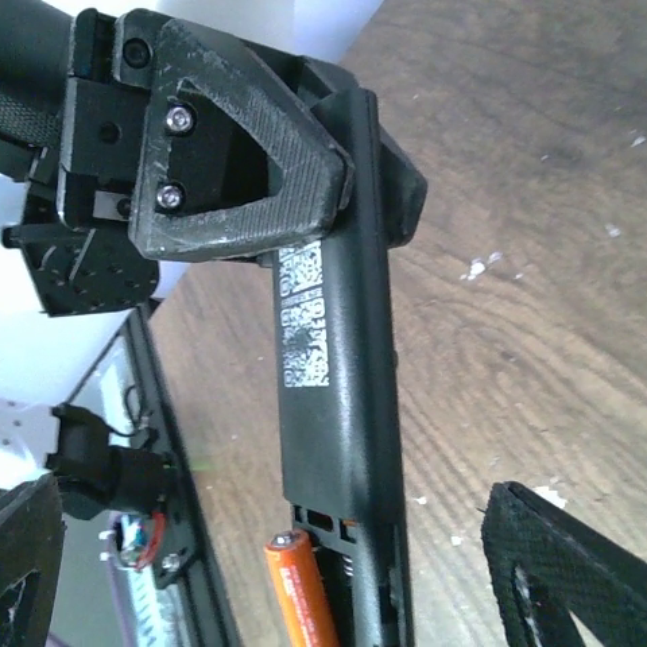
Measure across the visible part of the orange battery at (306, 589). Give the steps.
Real size: about 1.0 cm
Edge pixels: (277, 598), (323, 585)
Size in the image = sqrt((323 - 277)^2 + (598 - 585)^2) = 48 px
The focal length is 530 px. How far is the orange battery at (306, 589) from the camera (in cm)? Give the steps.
Distance from the camera = focal length * real size / size in the image = 530 * 1.0 / 48 = 11.0 cm
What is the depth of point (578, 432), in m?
0.29
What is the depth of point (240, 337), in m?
0.56
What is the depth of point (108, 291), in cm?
27.7
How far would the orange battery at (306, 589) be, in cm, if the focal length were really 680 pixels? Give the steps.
Distance from the camera = focal length * real size / size in the image = 680 * 1.0 / 48 = 14.2 cm
